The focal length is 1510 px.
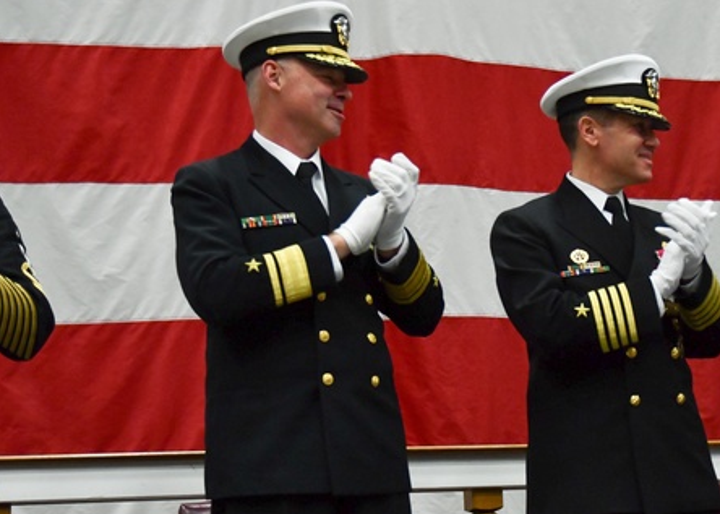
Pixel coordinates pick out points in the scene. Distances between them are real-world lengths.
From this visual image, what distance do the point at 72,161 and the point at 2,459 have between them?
1.30 m

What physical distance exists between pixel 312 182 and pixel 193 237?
0.28 meters

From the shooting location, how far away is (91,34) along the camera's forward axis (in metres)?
4.53

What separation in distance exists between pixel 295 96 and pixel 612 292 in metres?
0.71

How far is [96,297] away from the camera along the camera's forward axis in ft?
14.4

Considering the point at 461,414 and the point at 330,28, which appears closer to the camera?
the point at 330,28

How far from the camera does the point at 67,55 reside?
4.50 meters

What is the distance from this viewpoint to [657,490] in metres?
2.86

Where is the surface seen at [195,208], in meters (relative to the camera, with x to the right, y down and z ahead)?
(-0.30, -0.09, 2.80)

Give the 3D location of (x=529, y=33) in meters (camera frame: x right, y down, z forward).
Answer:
(0.54, -0.71, 4.84)

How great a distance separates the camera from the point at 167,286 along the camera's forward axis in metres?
4.43

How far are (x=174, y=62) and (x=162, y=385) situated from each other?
0.96 m

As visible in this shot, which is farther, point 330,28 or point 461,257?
point 461,257

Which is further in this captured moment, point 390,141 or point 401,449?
point 390,141

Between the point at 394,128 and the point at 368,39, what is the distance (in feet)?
0.96

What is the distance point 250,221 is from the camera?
2.81 metres

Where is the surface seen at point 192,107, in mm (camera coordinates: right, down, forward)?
(-489, -435, 4530)

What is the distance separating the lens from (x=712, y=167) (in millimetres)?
4882

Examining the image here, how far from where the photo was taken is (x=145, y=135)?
4.49 meters

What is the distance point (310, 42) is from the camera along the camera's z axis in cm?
291

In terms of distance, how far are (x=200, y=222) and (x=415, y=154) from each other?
6.23ft
